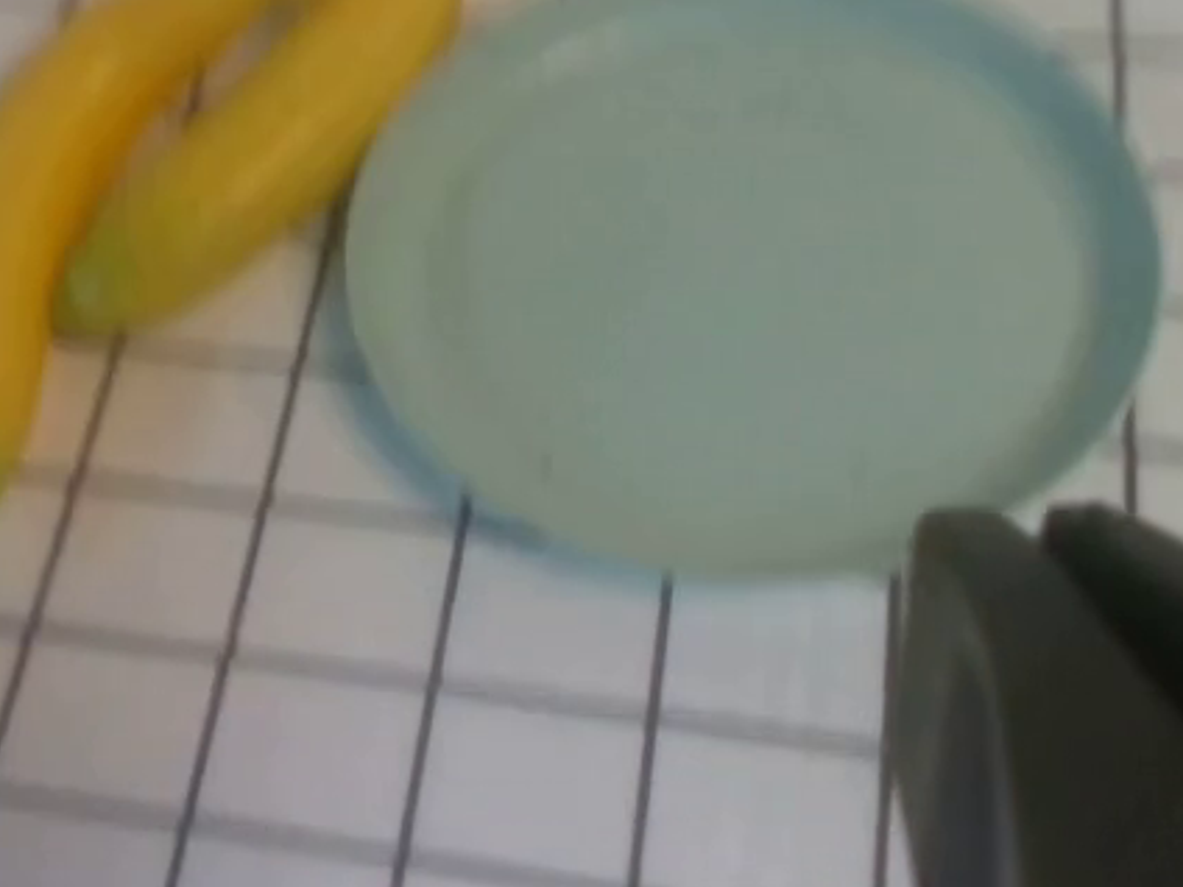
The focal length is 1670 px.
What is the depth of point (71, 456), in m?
0.41
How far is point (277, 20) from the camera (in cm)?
45.0
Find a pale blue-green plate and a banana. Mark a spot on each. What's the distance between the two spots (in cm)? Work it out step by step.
Pale blue-green plate: at (754, 263), depth ≈ 40.9 cm
Banana: at (272, 152), depth ≈ 41.3 cm
Offset in the image plane ≈ 12.1 cm
Depth offset = 41.3 - 40.9 = 0.4 cm
Distance = √(offset in the image plane² + depth offset²) = √(12.1² + 0.4²) = 12.1 cm
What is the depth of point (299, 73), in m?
0.42
